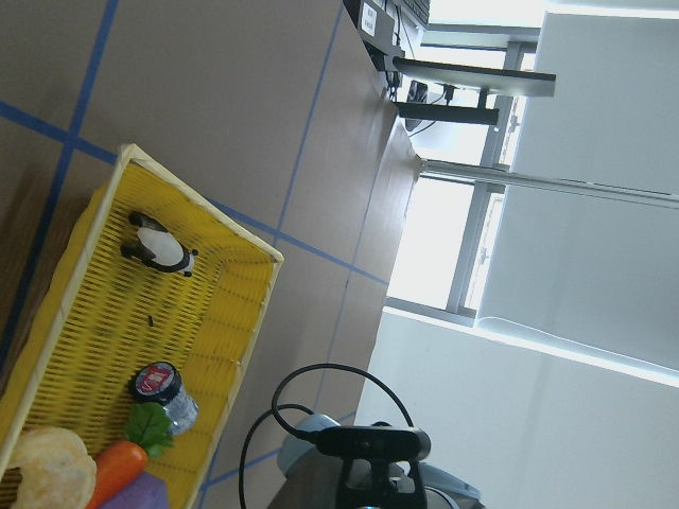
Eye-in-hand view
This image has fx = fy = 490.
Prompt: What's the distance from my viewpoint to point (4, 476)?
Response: 40.7 centimeters

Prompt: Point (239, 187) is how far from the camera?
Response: 67.8 centimeters

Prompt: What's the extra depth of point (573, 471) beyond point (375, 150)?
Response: 61.7 centimeters

